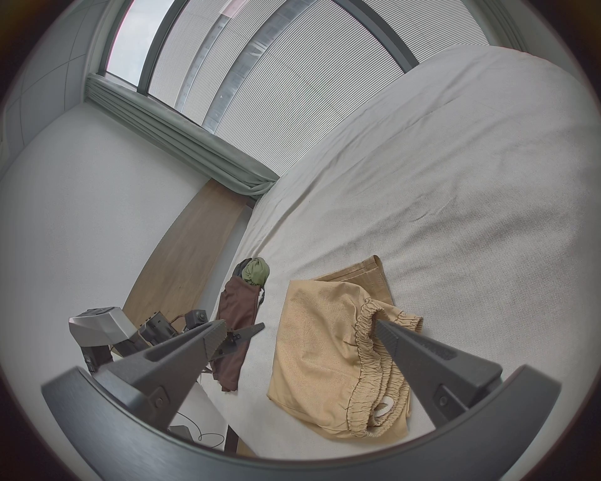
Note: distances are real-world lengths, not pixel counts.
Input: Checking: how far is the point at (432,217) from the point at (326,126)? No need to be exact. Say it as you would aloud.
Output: One hundred fifteen centimetres
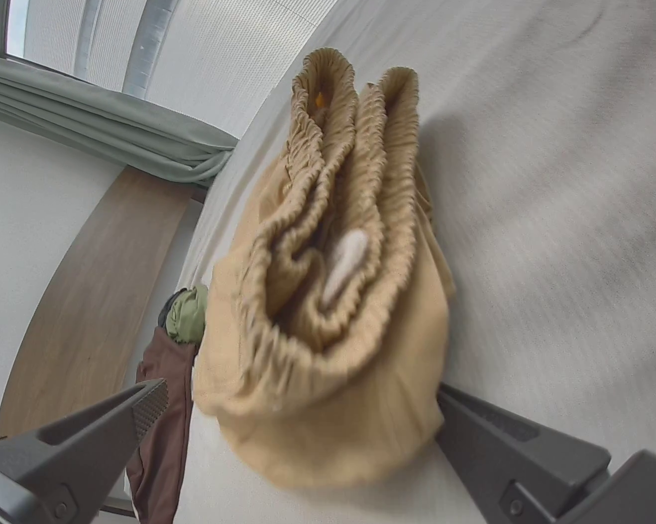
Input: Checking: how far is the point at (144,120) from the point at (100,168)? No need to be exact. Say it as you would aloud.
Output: Thirty-seven centimetres
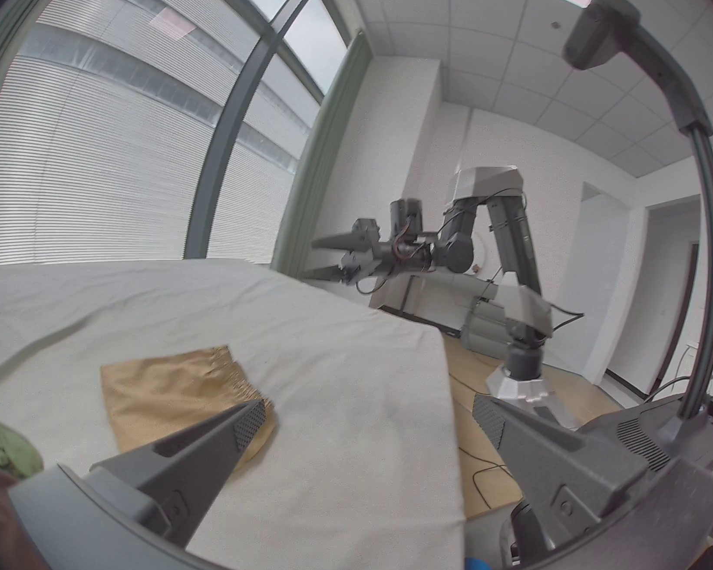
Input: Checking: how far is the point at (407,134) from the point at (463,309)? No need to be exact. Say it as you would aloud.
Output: Two hundred eight centimetres
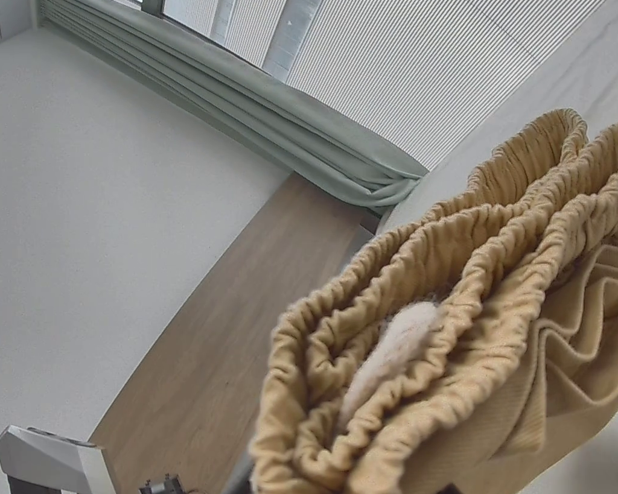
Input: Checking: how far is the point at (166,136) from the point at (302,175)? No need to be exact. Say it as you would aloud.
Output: Sixty-seven centimetres
